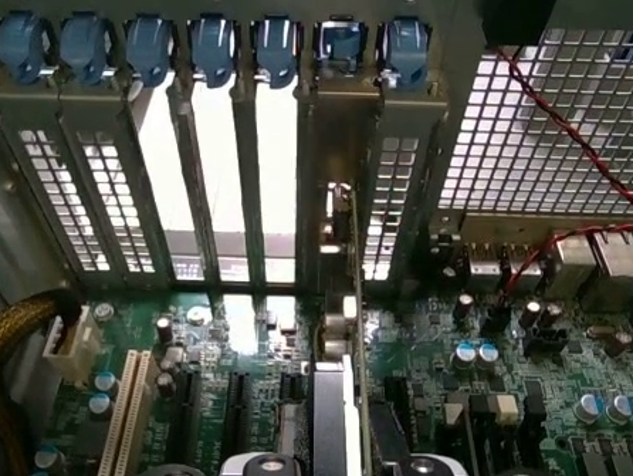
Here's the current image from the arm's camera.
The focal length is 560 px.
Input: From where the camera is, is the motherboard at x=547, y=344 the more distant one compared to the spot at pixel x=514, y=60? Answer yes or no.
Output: Yes
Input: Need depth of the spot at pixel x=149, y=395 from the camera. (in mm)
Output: Approximately 219 mm
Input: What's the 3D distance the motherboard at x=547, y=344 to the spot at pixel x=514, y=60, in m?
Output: Approximately 0.124 m
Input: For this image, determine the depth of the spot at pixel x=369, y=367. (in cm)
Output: Approximately 23.8 cm
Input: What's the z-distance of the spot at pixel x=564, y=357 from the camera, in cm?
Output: Approximately 24.4 cm
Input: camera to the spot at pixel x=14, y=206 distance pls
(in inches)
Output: Approximately 7.9 in
